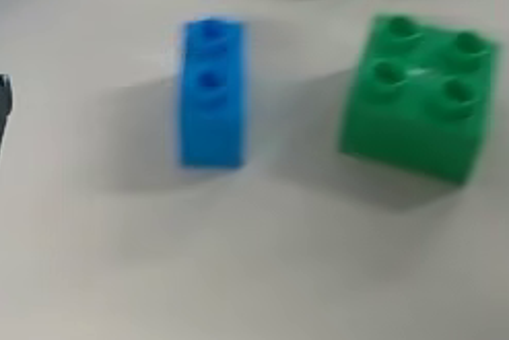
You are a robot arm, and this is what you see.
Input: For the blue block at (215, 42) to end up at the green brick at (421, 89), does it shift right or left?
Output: right
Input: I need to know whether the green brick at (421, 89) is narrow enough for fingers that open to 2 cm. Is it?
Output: no
